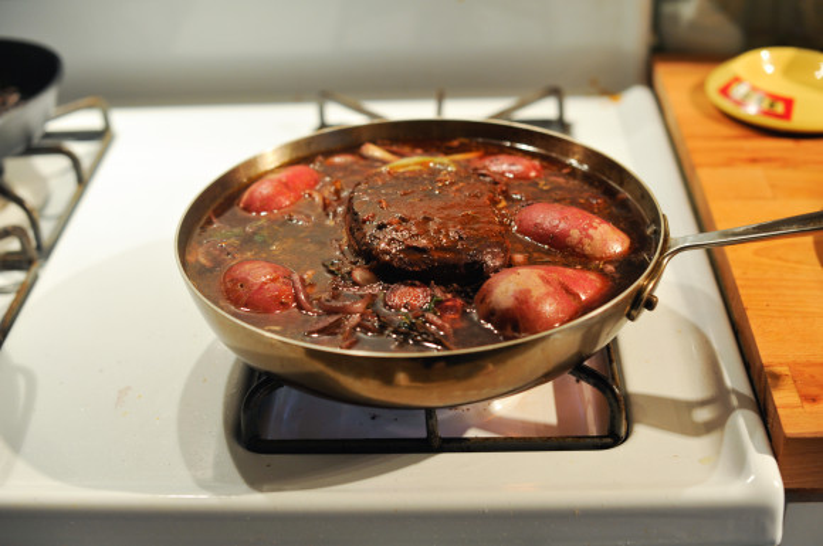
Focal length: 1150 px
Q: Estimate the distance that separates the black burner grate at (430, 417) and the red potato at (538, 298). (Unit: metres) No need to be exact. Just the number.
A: 0.09
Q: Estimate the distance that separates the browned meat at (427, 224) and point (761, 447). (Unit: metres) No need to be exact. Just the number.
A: 0.23
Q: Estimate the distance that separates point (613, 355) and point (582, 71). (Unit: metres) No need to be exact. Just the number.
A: 0.38
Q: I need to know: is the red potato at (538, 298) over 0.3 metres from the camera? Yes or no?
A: yes
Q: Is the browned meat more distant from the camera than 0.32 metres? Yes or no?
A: yes
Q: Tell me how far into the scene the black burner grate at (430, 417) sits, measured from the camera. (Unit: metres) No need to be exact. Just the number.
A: 0.65
